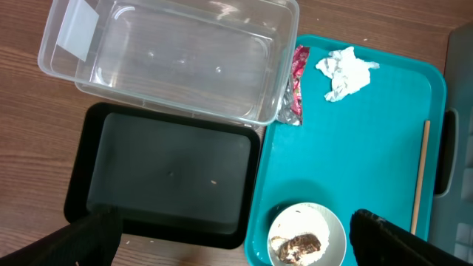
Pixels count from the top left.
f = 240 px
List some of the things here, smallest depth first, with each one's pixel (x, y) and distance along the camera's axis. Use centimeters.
brown food piece: [292, 250]; 37.7 cm
gray plastic crate: [451, 230]; 37.8 cm
white bowl: [290, 219]; 39.1 cm
red snack wrapper: [301, 55]; 39.4 cm
black tray: [171, 177]; 39.5 cm
crumpled white tissue: [348, 74]; 40.5 cm
clear plastic container: [230, 60]; 41.8 cm
wooden chopstick: [417, 196]; 41.9 cm
teal tray: [361, 150]; 42.2 cm

